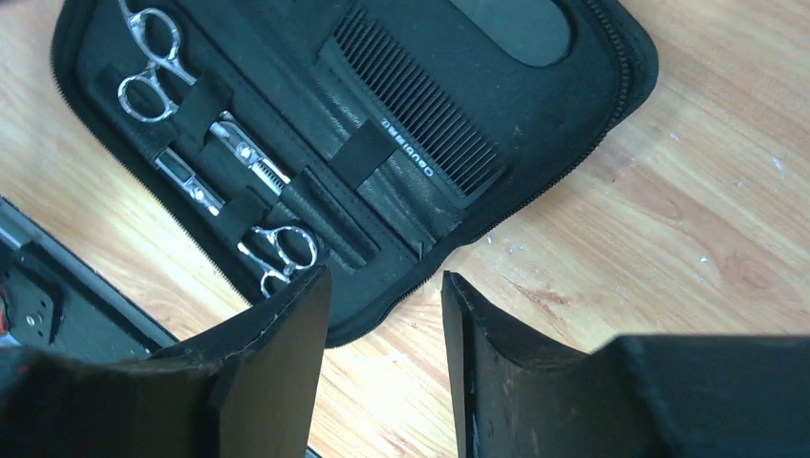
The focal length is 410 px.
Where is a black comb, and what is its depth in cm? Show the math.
Pixel: (436, 135)
Edge pixels: (336, 28), (486, 188)
Size in pixels = √((486 - 336)² + (188 - 28)²) = 219 px
True size ≈ 8.7 cm
Depth = focal length · true size / size in pixels = 410 · 8.7 / 219 = 16.3 cm
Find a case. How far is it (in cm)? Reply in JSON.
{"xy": [378, 119], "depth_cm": 16.9}
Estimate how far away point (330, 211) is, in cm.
19.7
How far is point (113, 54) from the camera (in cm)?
21.0
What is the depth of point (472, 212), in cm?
17.4
